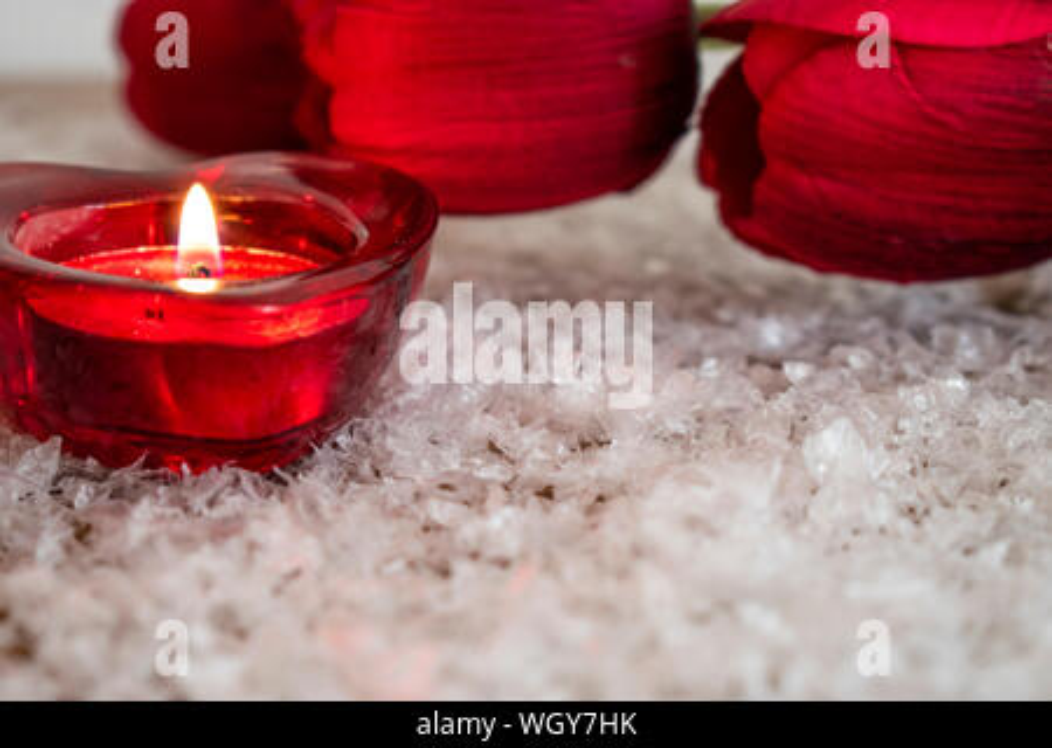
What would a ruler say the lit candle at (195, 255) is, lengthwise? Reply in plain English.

3.7 cm or so.

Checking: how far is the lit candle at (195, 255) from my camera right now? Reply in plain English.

26.2 cm.

